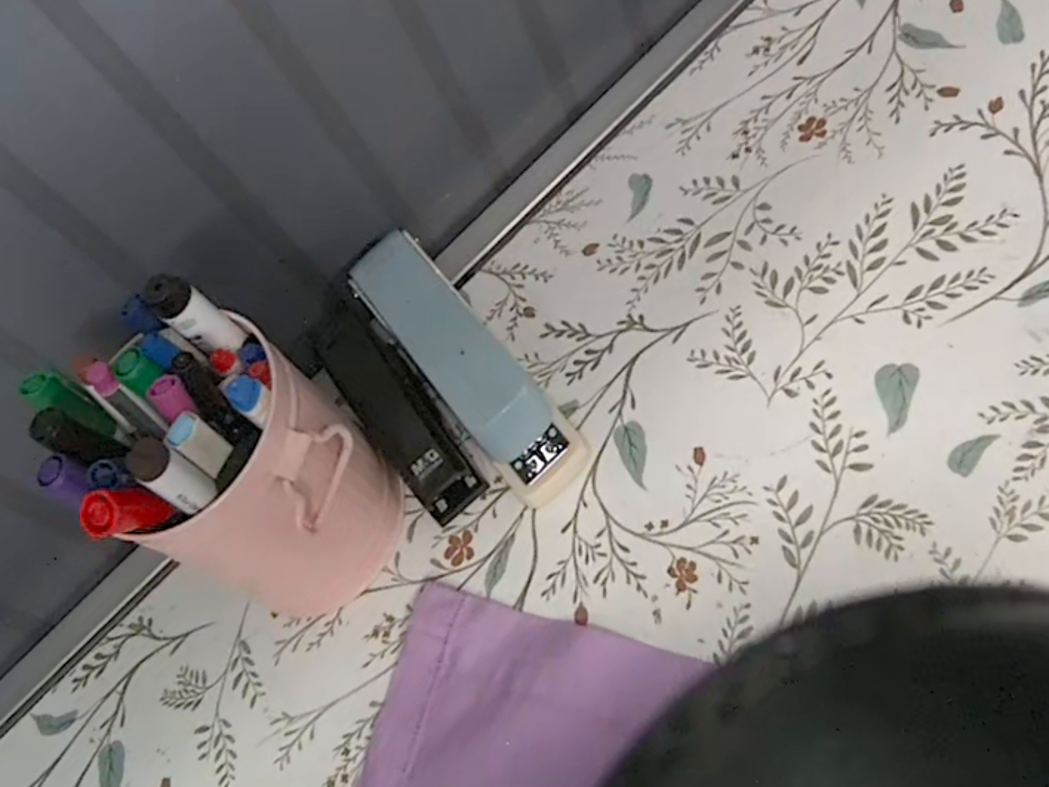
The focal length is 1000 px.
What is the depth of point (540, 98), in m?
0.55
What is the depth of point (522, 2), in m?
0.50
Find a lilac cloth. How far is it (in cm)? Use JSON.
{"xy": [523, 701], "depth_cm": 41.6}
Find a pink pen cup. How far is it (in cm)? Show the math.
Position in the image: (297, 535)
Edges: (233, 583), (349, 418)
Size in the image = √((349 − 233)² + (583 − 418)²) = 202 px
Actual size ≈ 8.0 cm
Distance = focal length × actual size / size in the image = 1000 × 8.0 / 202 = 39.6 cm
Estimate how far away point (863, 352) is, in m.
0.44
